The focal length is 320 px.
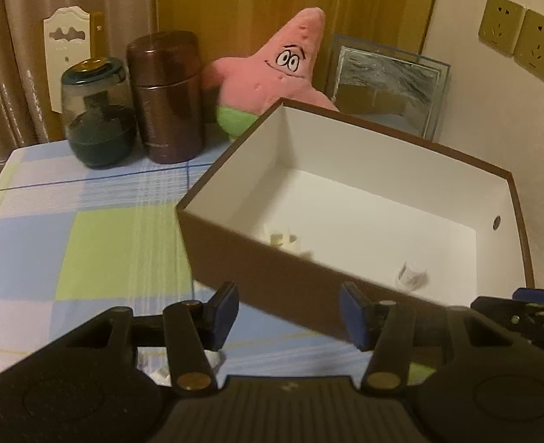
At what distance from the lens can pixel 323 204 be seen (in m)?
0.450

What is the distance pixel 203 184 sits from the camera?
0.305 meters

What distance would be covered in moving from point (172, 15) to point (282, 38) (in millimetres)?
180

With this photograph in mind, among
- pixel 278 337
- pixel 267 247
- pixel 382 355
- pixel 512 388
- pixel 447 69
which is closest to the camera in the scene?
pixel 512 388

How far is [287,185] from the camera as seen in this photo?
47.2 cm

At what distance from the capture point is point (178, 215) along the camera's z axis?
27.6 cm

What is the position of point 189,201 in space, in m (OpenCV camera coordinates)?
(-0.075, -0.018, 0.288)

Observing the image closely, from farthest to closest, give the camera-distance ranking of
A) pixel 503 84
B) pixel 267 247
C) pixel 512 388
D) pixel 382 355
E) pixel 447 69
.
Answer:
pixel 447 69, pixel 503 84, pixel 267 247, pixel 382 355, pixel 512 388

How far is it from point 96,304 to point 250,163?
0.252 metres

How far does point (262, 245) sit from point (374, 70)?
0.421 meters

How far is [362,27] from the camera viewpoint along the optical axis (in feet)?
1.612

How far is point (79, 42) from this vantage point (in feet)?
2.461

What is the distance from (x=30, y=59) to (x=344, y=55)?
134.2 centimetres

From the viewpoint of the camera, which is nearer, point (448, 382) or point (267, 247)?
point (448, 382)

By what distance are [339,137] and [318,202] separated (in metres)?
0.095

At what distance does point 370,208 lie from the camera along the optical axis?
1.476ft

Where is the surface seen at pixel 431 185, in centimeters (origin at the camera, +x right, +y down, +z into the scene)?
(22.2, -4.9, 41.3)

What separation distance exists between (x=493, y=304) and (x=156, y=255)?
0.354 meters

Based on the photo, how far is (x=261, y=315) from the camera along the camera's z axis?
336 mm

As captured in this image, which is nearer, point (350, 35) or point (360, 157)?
point (360, 157)

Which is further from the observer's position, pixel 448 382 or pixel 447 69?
pixel 447 69

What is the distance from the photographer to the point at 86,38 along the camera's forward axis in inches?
28.75

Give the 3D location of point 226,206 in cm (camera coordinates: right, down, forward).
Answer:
(-5.2, -1.7, 37.0)
